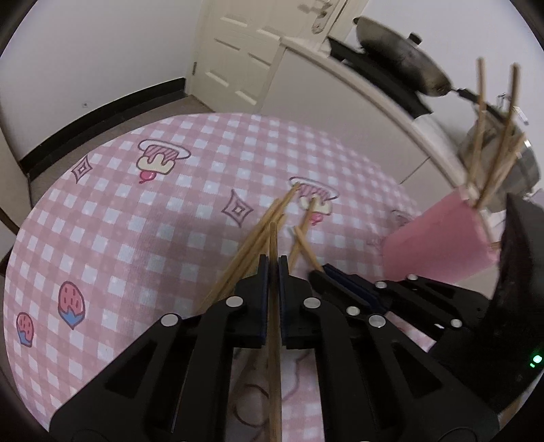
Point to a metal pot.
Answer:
(523, 170)

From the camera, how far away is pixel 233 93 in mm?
1135

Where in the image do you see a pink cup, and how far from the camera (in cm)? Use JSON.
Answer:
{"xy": [442, 241], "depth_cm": 12.7}

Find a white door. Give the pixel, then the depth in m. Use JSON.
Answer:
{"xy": [245, 61], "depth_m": 0.947}

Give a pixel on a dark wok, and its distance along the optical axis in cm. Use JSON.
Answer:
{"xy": [398, 61], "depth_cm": 32.8}

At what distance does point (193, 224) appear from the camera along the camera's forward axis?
146 mm

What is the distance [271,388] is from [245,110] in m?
1.29

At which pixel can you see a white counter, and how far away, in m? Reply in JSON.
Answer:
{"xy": [357, 112], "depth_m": 0.362}

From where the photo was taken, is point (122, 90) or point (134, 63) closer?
point (134, 63)

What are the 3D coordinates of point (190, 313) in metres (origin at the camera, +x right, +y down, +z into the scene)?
(-0.052, 0.065, 0.113)

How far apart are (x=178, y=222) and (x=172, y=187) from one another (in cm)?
3.2

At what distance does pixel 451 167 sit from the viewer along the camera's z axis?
300mm

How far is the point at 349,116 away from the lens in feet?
1.24

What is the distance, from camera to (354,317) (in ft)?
0.23

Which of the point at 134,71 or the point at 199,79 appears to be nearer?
the point at 134,71

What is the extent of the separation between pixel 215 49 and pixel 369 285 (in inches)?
55.99

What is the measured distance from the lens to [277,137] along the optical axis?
233 mm

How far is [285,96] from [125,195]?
16.38 inches

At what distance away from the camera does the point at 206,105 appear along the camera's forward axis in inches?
52.45

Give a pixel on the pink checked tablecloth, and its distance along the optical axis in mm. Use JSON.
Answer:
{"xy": [136, 218], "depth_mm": 131}

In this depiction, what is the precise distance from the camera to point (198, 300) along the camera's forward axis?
11.9 centimetres

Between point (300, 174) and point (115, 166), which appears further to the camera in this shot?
point (300, 174)

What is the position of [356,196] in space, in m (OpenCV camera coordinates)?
(0.093, -0.015, 0.226)
